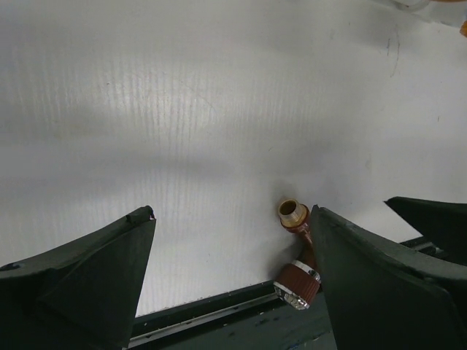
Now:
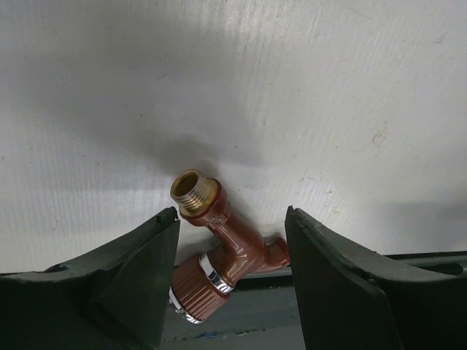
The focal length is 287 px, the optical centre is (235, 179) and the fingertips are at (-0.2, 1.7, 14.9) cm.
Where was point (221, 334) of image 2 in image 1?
[302, 343]
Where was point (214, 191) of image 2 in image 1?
[305, 211]
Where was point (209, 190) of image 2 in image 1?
[302, 210]
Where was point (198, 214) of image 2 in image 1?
[297, 225]
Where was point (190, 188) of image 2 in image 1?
[292, 210]
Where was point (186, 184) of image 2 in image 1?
[287, 208]
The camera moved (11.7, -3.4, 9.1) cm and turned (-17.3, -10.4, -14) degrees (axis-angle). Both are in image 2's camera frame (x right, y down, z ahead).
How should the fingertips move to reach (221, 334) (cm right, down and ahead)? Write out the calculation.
In image 1: (302, 343)
Lens distortion: small
With the camera's turn undone = (302, 343) rotated by (17.3, 10.4, 14) degrees = (318, 263)
Shift in x = 318 − 221 = 97 px
Pixels from centre = 318 − 235 = 83 px
Depth = (focal length × move right − pixels from centre × move ahead) / shift = (287 × 11.7 − 83 × 9.1) / 97 = (3357.9 − 755.3) / 97 = 2602.6 / 97 = 26.8 cm
Right of the camera = (x − centre x) × depth / focal length = (221 − 235) × 26.8 / 287 = -1.3 cm
Down from the camera = (y − centre y) × depth / focal length = (334 − 179) × 26.8 / 287 = 14.5 cm
From the fingertips = (right, down, depth) − fingertips = (-1.3, 14.5, 26.8) − (-0.2, 1.7, 14.9) = (-1.1, 12.8, 11.9) cm
If I closed now, would that point be between the fingertips? no
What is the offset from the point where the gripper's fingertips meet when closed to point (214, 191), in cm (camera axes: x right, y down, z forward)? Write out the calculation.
In image 1: (305, 211)
Lens distortion: small
With the camera's turn undone = (305, 211) rotated by (17.3, 10.4, 14) degrees = (364, 147)
Shift in x = 364 − 214 = 150 px
Pixels from centre = 364 − 235 = 129 px
Depth = (focal length × move right − pixels from centre × move ahead) / shift = (287 × 11.7 − 129 × 9.1) / 150 = (3357.9 − 1173.9) / 150 = 2184 / 150 = 14.6 cm
Right of the camera = (x − centre x) × depth / focal length = (214 − 235) × 14.6 / 287 = -1.1 cm
Down from the camera = (y − centre y) × depth / focal length = (191 − 179) × 14.6 / 287 = 0.6 cm
From the fingertips = (right, down, depth) − fingertips = (-1.1, 0.6, 14.6) − (-0.2, 1.7, 14.9) = (-0.9, -1.1, -0.3) cm
If I closed now, would that point be between the fingertips? maybe
